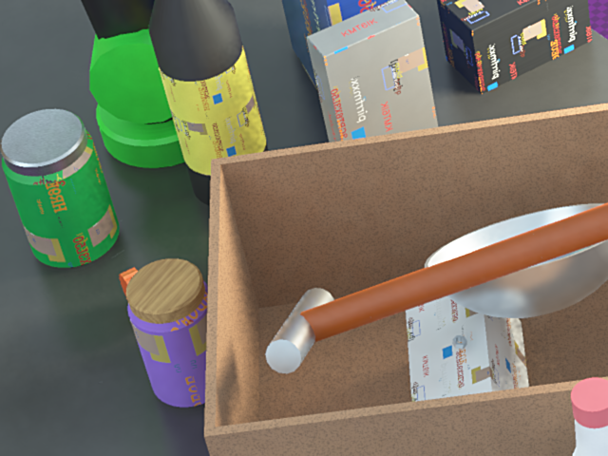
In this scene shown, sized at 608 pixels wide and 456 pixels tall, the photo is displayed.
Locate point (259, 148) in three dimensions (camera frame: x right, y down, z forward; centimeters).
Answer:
(-4.0, -7.1, 198.0)

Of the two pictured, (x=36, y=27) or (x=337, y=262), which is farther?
(x=36, y=27)

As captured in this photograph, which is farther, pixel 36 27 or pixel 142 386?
pixel 36 27

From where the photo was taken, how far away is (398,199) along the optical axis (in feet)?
5.948

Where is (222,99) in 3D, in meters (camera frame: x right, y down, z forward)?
(-0.071, -0.112, 1.918)

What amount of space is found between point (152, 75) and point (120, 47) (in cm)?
4.1

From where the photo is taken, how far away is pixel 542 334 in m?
1.816

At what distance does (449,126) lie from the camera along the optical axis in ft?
5.804

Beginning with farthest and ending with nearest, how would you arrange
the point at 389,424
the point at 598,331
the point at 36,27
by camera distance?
1. the point at 36,27
2. the point at 598,331
3. the point at 389,424

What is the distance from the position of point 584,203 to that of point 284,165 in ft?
0.824

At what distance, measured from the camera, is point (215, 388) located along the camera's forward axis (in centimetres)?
160.4

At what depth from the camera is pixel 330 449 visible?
1.583 metres

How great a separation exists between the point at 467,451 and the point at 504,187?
0.297m

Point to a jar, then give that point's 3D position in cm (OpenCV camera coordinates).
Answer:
[59,188], at (-21.2, -3.4, 190.9)

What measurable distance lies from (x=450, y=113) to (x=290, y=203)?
11.24 inches

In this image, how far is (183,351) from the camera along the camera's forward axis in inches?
70.04

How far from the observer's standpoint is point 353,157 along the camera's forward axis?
178.1 centimetres

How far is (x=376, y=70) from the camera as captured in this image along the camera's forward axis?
73.44 inches
